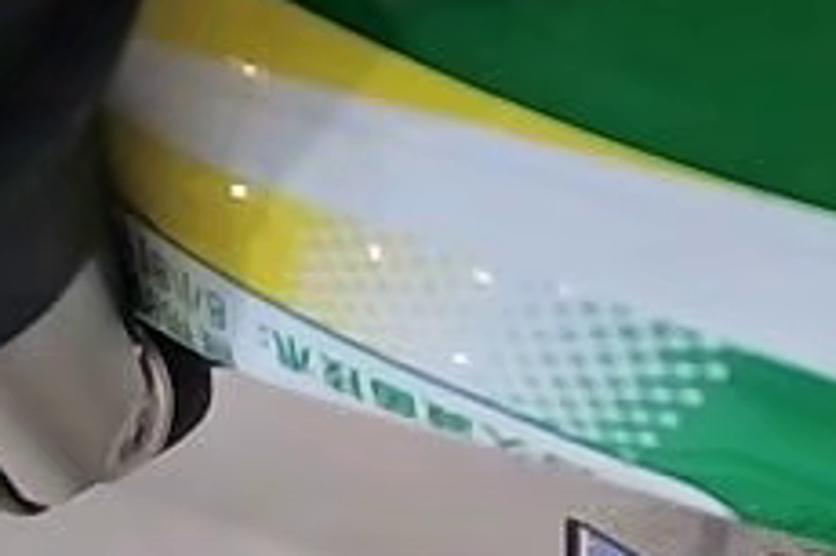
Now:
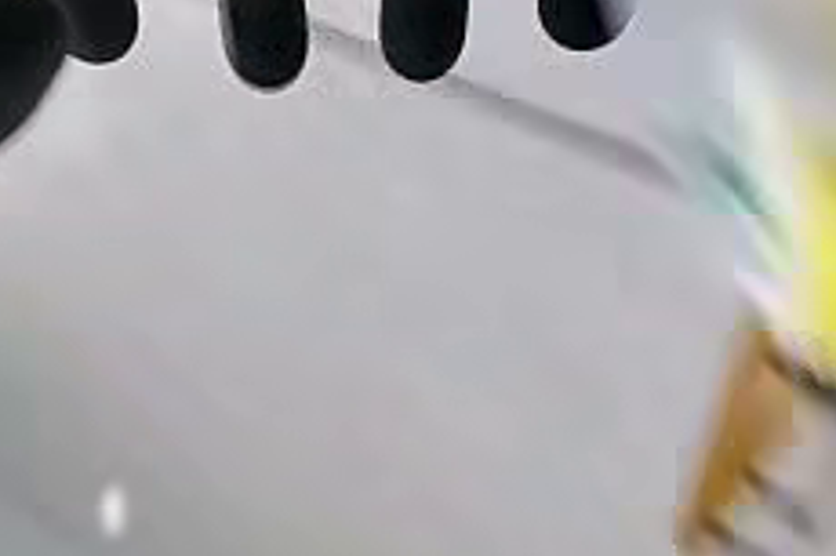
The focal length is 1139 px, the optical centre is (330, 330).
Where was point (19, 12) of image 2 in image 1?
on the gripper
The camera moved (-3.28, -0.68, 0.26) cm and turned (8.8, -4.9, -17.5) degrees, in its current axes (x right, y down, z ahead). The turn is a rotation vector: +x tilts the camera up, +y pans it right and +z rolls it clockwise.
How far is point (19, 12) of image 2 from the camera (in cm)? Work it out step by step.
Match in image 1: it moves with the camera, so can't triangulate
Depth: about 7.2 cm
